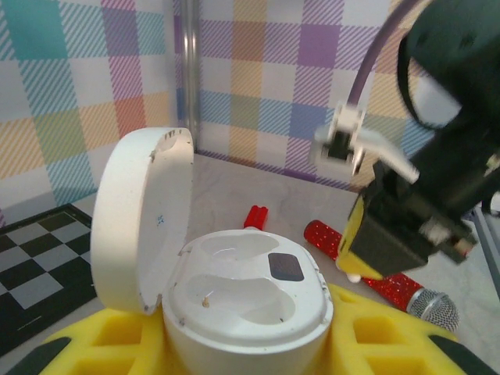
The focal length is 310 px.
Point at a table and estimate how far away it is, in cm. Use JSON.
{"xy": [234, 187], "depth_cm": 68.3}
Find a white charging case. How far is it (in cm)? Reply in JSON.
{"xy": [250, 305], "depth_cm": 6.4}
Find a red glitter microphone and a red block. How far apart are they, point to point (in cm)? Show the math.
Red glitter microphone: at (394, 282), depth ~ 38.7 cm
Red block: at (254, 217), depth ~ 53.7 cm
Difference in the image plane ~ 18.6 cm
Depth difference = 53.7 - 38.7 = 15.0 cm
Total distance = sqrt(difference in the image plane**2 + depth difference**2) = sqrt(18.6**2 + 15.0**2) = 23.9 cm
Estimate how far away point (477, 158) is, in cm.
19.5
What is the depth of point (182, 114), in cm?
88.4
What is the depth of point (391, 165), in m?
0.219
